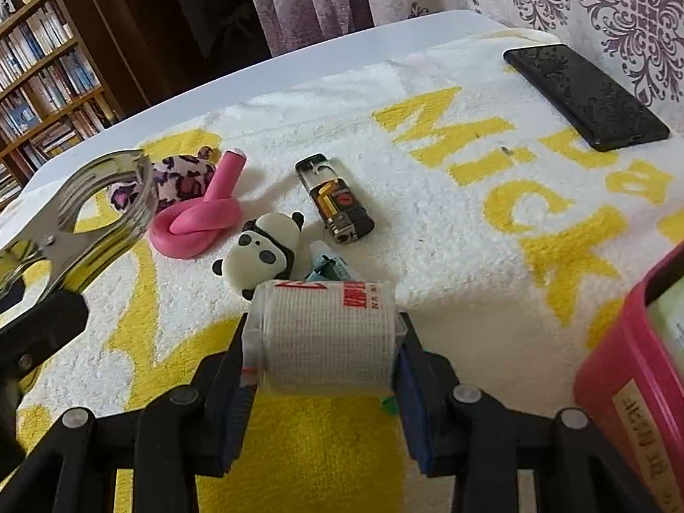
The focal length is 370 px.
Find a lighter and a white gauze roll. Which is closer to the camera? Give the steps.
Lighter: pixel (346, 217), depth ≈ 19.7 cm
White gauze roll: pixel (312, 338), depth ≈ 9.9 cm
Comparison: 9.9 < 19.7
Closer to the camera: white gauze roll
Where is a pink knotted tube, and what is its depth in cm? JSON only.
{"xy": [186, 228], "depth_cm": 21.9}
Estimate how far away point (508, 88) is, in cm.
26.1
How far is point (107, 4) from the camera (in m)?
1.193
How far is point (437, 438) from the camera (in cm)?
6.6
